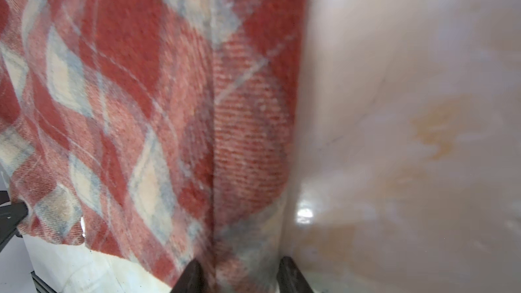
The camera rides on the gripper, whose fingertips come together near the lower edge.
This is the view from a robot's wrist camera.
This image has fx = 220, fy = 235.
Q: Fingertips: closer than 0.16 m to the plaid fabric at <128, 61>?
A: Yes.
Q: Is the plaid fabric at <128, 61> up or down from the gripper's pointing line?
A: Up.
